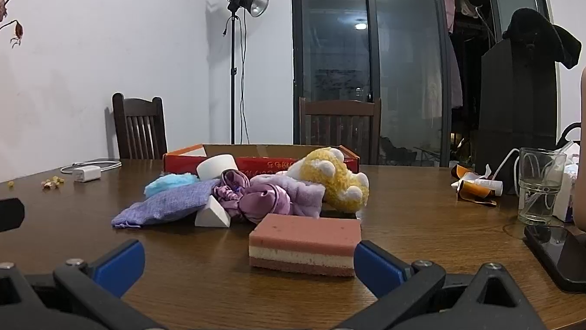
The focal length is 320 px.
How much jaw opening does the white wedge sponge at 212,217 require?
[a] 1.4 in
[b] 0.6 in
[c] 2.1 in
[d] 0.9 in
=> [a] 1.4 in
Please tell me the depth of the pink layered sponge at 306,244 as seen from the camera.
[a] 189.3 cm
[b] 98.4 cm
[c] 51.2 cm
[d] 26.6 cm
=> [d] 26.6 cm
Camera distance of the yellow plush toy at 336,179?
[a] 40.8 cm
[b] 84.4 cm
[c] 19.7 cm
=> [a] 40.8 cm
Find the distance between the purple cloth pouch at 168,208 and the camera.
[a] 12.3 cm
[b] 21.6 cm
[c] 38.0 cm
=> [c] 38.0 cm
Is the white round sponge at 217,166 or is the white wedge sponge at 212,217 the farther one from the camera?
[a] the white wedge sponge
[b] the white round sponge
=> [b] the white round sponge
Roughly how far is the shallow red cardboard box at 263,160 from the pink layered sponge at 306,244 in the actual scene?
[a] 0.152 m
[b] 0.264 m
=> [b] 0.264 m
